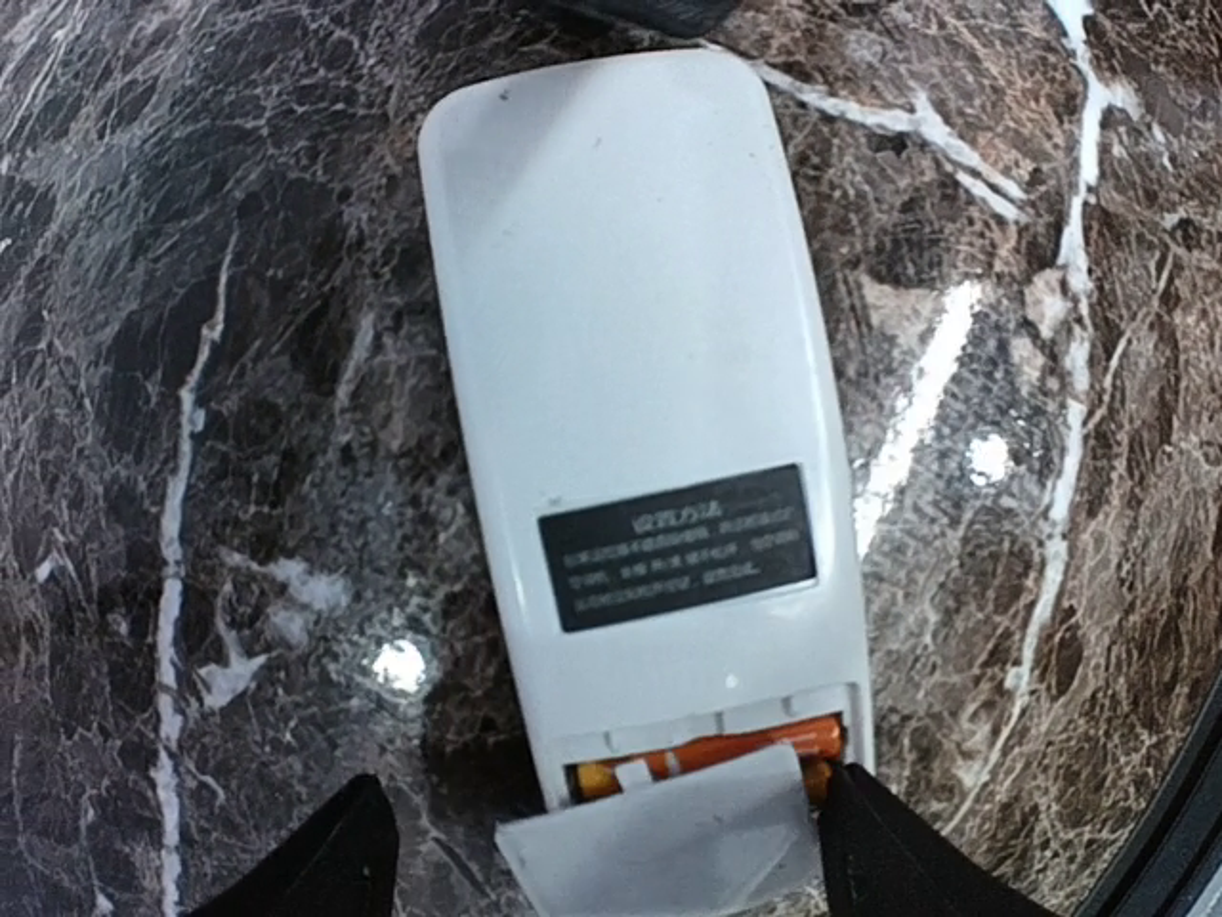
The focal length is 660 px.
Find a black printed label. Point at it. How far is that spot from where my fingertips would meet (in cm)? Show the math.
Where the fingertips would meet: at (610, 808), depth ≈ 9.2 cm
Black printed label: at (732, 535), depth ≈ 8.9 cm
Ahead = object depth - fingertip depth = 8.9 - 9.2 = -0.3 cm
Right of the fingertips ≈ 1.7 cm
Down from the fingertips ≈ -4.4 cm
Total distance = sqrt(ahead^2 + right^2 + down^2) = sqrt((-0.3)^2 + 1.7^2 + (-4.4)^2) = 4.7 cm
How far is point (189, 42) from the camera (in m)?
0.11
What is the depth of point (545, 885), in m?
0.09
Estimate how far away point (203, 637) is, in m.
0.11
